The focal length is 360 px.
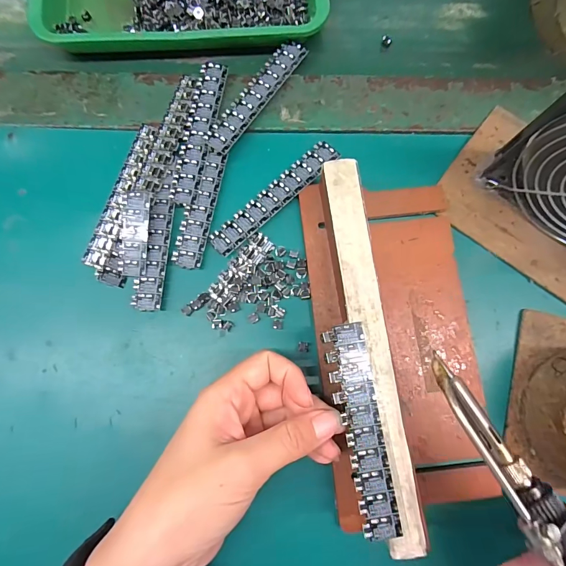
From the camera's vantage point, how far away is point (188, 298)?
24.2 cm

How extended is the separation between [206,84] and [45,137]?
122mm

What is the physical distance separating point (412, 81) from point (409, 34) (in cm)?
4.8

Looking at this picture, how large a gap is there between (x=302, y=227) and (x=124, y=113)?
158mm

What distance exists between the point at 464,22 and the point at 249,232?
9.74 inches

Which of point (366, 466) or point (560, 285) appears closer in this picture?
point (366, 466)

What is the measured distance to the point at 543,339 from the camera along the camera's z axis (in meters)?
0.242

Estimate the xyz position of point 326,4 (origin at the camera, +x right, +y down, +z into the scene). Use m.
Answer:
(0.032, -0.205, 0.267)

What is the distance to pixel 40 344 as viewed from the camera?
236 millimetres

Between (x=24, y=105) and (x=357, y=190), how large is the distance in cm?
25.0

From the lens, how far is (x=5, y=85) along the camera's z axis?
26.9 centimetres

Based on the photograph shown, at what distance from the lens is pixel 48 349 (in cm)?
23.6

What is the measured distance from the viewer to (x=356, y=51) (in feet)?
0.944

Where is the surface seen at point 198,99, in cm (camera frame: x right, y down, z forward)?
(-6.1, -13.3, 26.3)

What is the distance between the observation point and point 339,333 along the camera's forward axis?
0.202m

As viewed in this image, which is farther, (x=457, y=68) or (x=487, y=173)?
(x=457, y=68)

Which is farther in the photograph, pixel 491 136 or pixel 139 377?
pixel 491 136

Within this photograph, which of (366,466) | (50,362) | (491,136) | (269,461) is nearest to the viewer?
(269,461)

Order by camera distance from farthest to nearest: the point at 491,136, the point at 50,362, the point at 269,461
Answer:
the point at 491,136
the point at 50,362
the point at 269,461

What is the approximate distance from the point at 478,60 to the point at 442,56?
1.15 inches

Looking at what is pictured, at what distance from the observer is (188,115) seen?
26.1cm

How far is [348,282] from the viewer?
210 millimetres

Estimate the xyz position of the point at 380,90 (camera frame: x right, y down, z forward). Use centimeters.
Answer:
(7.3, -14.5, 27.5)
